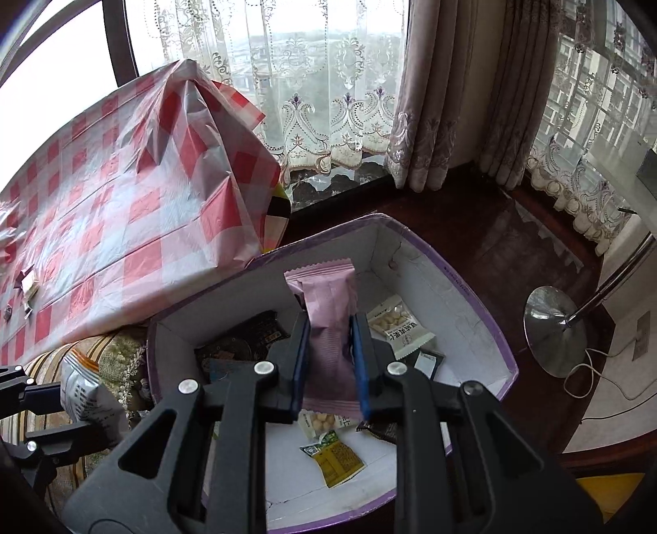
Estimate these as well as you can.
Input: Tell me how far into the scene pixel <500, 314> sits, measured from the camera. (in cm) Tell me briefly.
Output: Pixel <500, 314> appears at a camera distance of 84.6 cm.
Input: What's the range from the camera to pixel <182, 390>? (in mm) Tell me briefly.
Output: Pixel <182, 390> appears at a camera distance of 62 mm.
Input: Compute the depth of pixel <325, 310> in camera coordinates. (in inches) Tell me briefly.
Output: In camera coordinates, pixel <325, 310> has a depth of 4.7 in.
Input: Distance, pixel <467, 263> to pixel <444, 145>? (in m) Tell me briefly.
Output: Measured in 3D, the distance from pixel <467, 263> to pixel <444, 145> is 0.516 m.
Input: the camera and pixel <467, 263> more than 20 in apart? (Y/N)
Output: Y.
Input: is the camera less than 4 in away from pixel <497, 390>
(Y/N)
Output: N.
